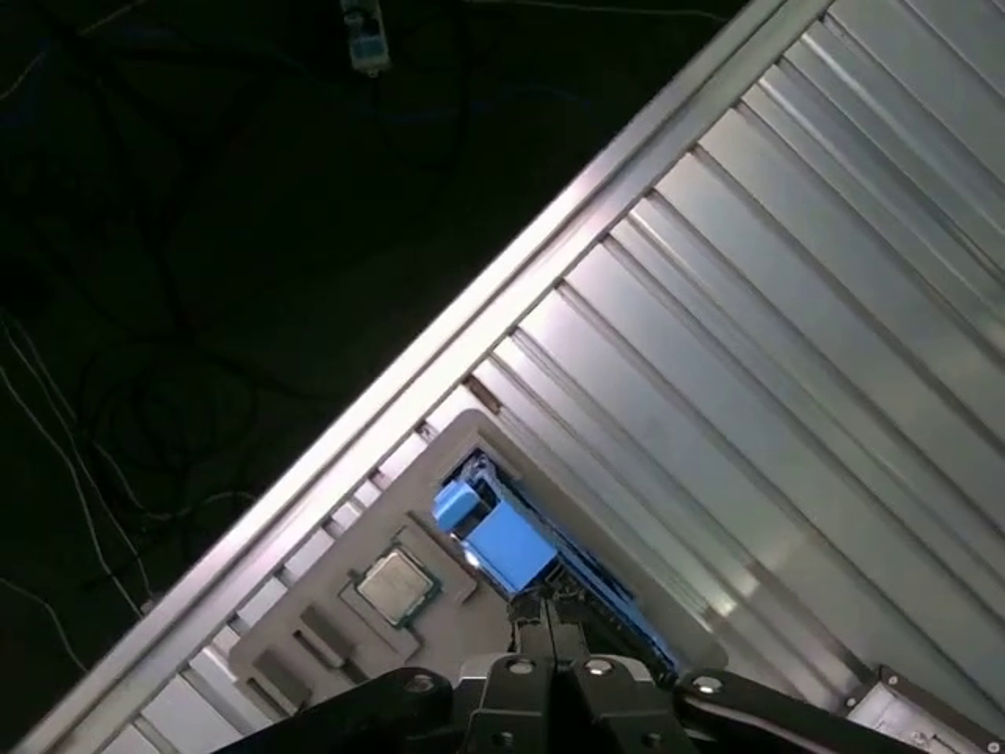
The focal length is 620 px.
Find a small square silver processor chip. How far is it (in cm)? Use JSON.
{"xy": [396, 585], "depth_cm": 34.8}
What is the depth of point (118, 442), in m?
1.194
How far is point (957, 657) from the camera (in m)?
0.374
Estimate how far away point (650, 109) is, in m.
0.380
